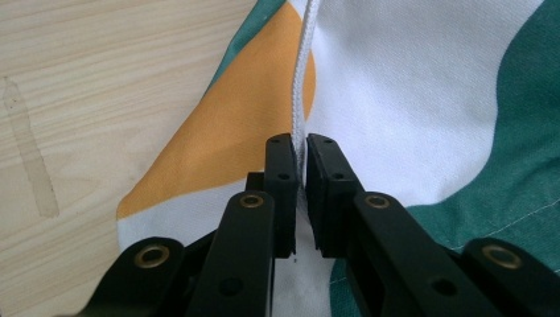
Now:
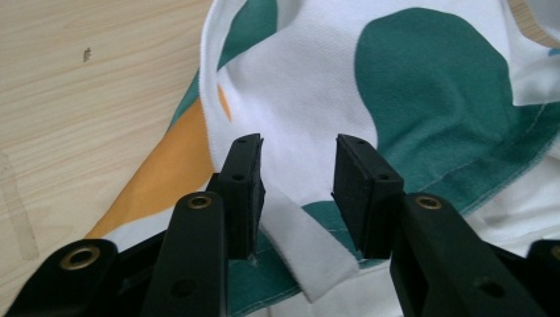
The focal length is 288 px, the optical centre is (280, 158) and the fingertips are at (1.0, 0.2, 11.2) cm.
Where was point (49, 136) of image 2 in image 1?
[68, 66]
